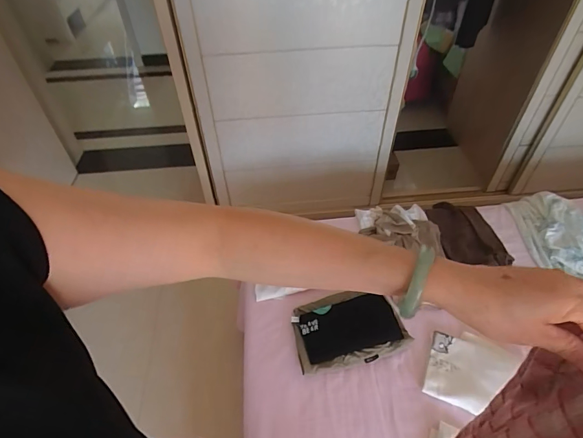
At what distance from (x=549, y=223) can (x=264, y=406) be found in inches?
41.26

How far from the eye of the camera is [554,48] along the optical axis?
1387 millimetres

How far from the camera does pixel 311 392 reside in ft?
2.826

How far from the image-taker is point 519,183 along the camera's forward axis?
73.69 inches

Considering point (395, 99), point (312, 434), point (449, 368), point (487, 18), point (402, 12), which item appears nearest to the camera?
point (312, 434)

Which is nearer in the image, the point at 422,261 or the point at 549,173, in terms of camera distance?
the point at 422,261

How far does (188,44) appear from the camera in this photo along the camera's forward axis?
3.786ft

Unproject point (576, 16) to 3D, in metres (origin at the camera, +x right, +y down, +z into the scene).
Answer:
(1.030, -0.730, 1.311)

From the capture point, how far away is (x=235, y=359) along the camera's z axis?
1.317 meters

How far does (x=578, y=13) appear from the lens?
4.269ft

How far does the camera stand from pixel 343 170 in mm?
1632

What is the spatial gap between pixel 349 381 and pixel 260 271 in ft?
2.153

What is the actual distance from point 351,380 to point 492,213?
2.662ft

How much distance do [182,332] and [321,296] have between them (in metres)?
0.604

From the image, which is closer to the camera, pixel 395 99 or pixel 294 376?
pixel 294 376

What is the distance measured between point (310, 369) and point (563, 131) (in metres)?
1.566

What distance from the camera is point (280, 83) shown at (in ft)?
4.424

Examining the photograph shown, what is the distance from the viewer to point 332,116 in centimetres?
144.3

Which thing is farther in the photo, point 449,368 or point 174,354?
point 174,354

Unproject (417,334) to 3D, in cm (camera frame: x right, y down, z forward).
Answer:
(33.4, 30.6, 96.3)

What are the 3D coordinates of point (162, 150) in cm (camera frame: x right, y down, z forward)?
(-89.8, -47.7, 253.2)

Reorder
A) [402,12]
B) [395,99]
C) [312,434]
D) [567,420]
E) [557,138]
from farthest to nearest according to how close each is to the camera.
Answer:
[557,138]
[395,99]
[402,12]
[312,434]
[567,420]

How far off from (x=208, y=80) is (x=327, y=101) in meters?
0.455
